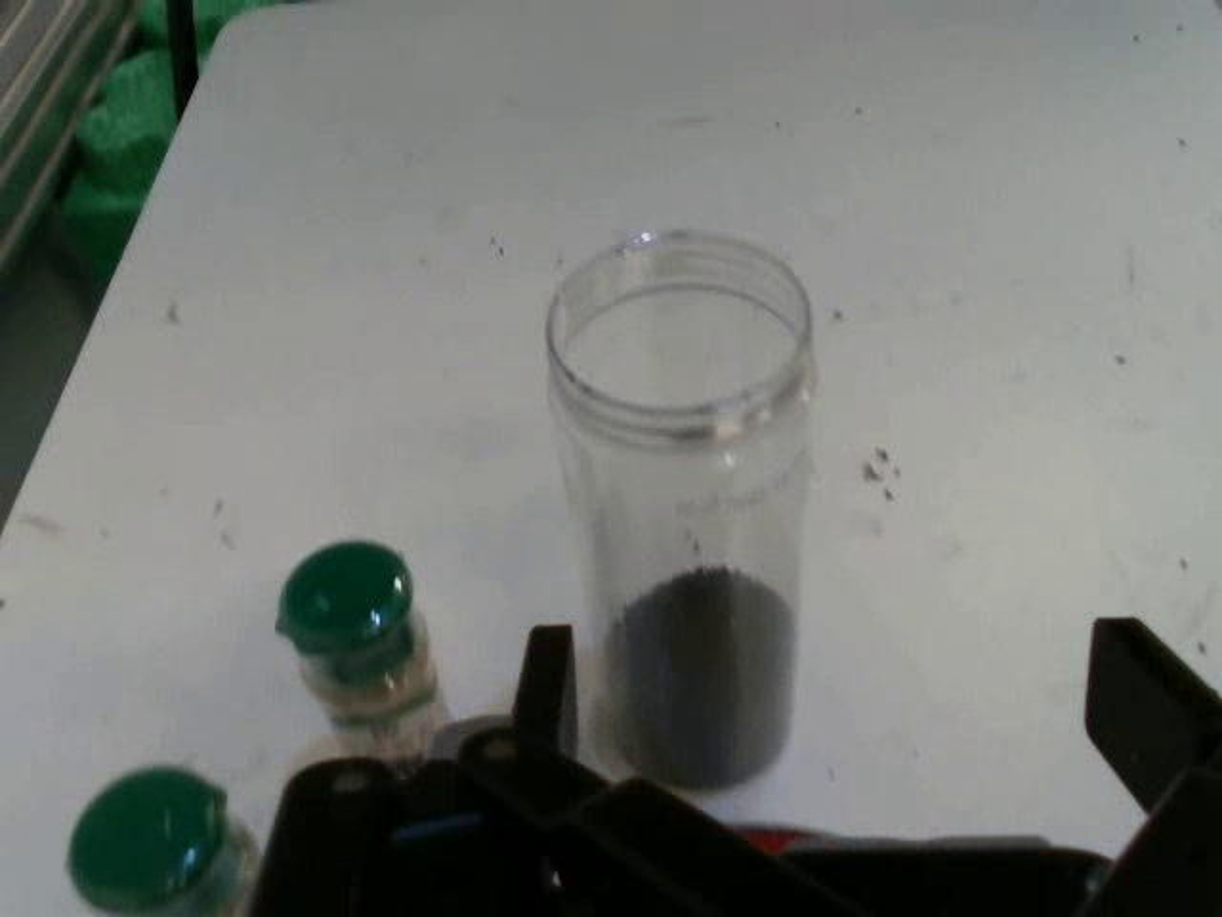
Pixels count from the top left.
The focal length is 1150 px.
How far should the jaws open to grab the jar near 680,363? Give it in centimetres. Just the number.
5.9
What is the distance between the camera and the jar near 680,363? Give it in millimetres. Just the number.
306
